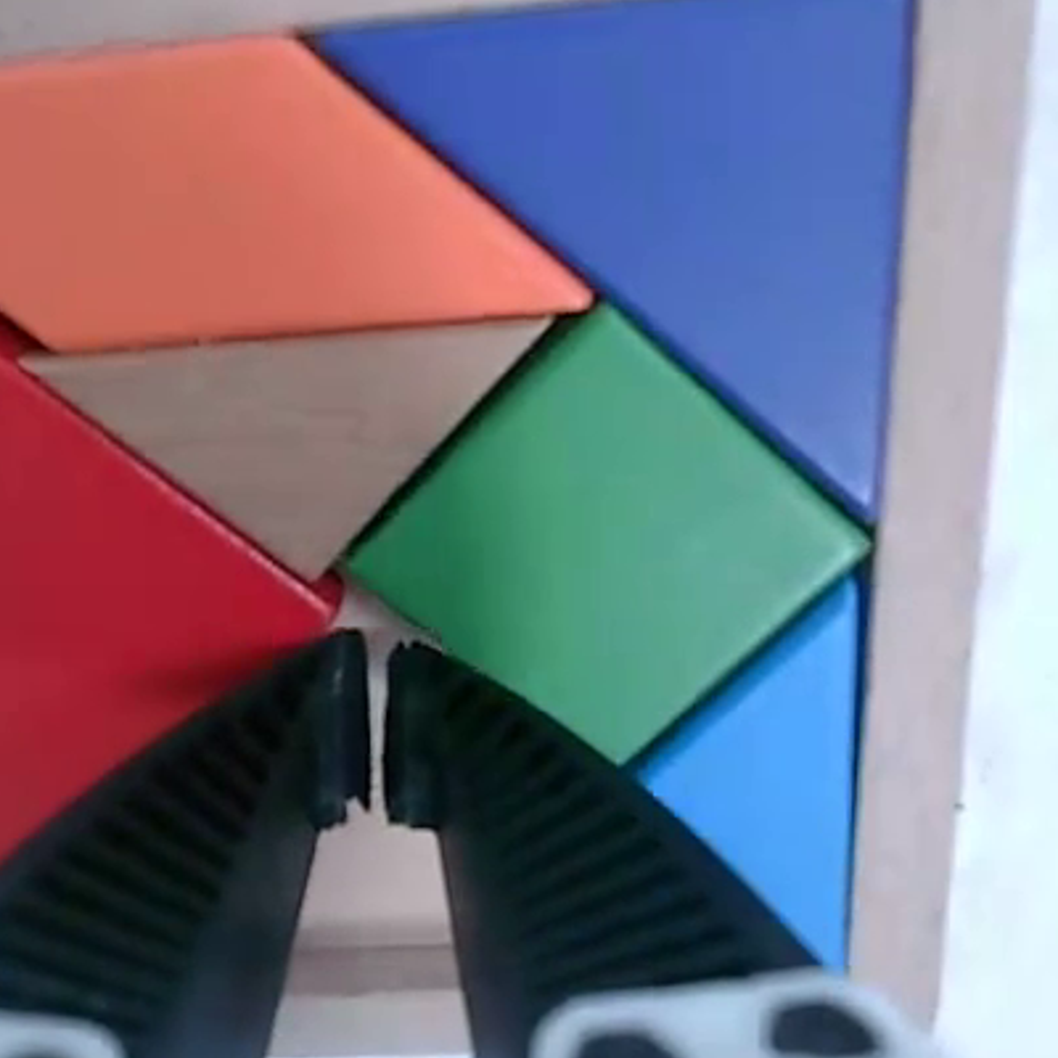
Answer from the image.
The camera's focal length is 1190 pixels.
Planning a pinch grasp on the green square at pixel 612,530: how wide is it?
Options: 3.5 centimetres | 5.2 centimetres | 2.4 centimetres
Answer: 3.5 centimetres
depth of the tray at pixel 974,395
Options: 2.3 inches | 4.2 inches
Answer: 4.2 inches
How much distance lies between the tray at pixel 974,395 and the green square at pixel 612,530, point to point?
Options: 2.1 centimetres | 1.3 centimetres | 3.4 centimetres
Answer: 3.4 centimetres
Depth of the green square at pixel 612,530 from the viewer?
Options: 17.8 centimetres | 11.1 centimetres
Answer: 11.1 centimetres
